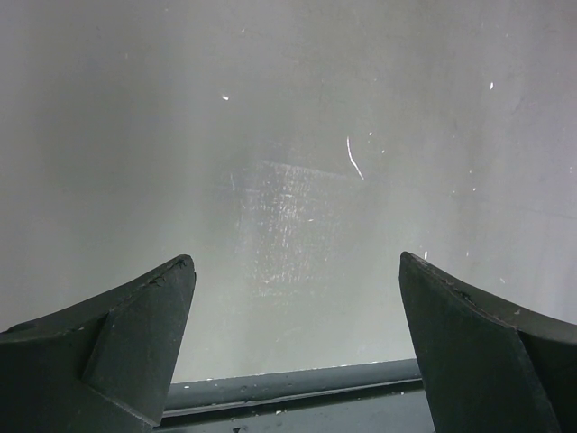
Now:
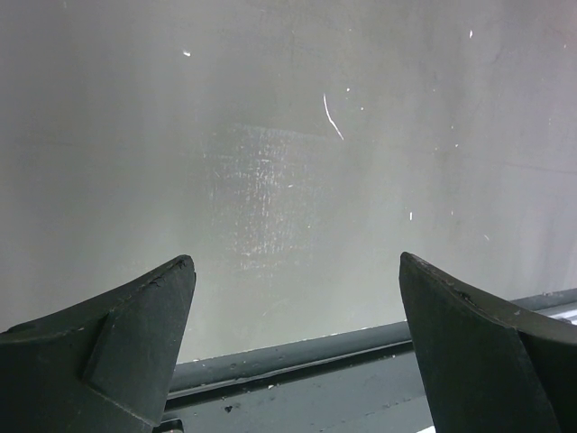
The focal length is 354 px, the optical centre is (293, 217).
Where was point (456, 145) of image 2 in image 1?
[474, 189]
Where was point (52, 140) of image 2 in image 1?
[102, 169]
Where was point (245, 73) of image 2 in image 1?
[276, 116]
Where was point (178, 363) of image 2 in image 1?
[193, 380]
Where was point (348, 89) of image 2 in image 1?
[370, 133]
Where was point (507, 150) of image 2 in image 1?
[525, 195]
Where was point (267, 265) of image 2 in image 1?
[283, 293]
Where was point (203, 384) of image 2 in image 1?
[213, 404]
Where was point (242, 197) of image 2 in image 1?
[264, 228]
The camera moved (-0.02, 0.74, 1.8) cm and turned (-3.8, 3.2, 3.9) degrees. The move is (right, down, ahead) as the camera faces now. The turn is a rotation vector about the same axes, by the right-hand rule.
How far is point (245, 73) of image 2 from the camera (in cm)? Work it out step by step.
Same point in image 1: (276, 116)
Lens distortion: small
Corrected for the turn = (276, 116) rotated by (3.8, -3.2, -3.9) degrees = (248, 92)
Parallax in y = 92 - 73 = 19 px
Pixels from centre = 92 - 217 = -125 px
Depth = (focal length × move down - pixels from centre × move ahead) / parallax = (354 × 0.74 - (-125) × 1.8) / 19 = (261.96 - (-225)) / 19 = 486.96 / 19 = 25.6 cm
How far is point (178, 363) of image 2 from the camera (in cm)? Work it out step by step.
Same point in image 1: (193, 380)
Lens distortion: small
Corrected for the turn = (193, 380) rotated by (3.8, -3.2, -3.9) degrees = (185, 362)
Parallax in x = 185 - 178 = 7 px, too small to triangulate
Depth by eye ≈ 27.2 cm
